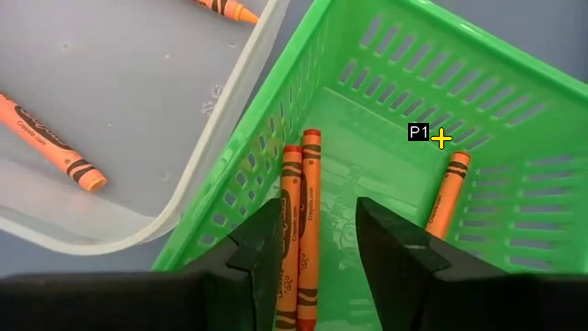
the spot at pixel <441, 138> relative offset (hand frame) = 62 millimeters to the right; 17 millimeters up; 48 millimeters forward.
